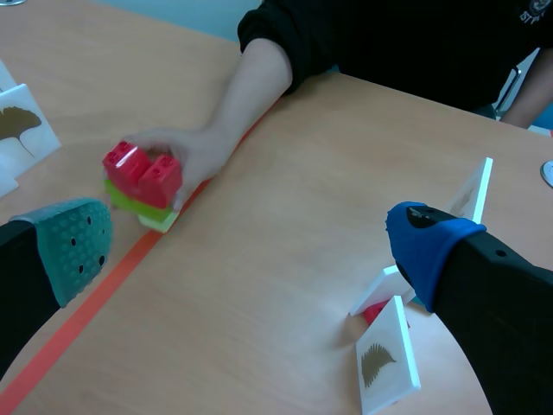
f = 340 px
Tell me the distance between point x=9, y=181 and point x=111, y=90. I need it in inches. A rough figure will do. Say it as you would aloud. Nine inches
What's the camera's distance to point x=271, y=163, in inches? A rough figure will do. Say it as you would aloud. Nineteen inches
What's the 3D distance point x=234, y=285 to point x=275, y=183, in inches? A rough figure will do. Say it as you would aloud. Six inches
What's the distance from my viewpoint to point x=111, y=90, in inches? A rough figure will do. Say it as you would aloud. Twenty-three inches
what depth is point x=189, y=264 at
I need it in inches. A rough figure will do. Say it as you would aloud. Fifteen inches
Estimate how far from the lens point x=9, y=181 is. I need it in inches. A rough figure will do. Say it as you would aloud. Seventeen inches
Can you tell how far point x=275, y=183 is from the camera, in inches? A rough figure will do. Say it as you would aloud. Eighteen inches
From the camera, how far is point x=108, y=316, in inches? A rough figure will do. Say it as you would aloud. Thirteen inches
